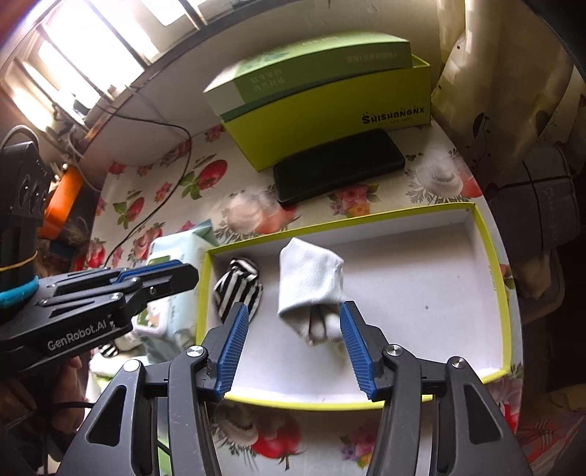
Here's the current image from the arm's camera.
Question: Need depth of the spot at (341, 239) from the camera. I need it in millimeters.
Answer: 216 millimeters.

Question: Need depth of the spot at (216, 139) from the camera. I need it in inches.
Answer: 16.3 inches.

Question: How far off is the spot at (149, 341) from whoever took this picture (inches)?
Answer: 8.0 inches.

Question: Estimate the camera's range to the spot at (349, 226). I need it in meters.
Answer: 0.199 meters.

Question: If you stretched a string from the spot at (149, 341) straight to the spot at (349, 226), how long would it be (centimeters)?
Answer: 24.9 centimeters.

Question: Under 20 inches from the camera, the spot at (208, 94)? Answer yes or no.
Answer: Yes.

